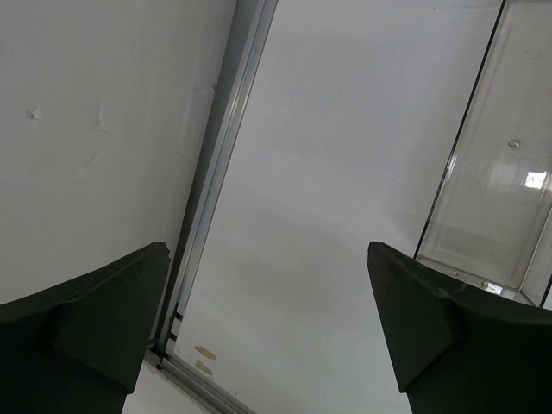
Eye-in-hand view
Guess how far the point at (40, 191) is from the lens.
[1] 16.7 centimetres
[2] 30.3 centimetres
2
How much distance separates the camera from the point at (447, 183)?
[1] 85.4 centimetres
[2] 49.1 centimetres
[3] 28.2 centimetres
3
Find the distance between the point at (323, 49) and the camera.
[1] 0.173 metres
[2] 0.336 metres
2
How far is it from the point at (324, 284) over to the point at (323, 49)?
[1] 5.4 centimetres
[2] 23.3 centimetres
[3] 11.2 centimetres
2
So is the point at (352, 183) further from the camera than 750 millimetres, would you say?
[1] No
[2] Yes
1
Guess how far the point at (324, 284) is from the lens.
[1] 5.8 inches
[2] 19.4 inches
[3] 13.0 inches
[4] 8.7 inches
3
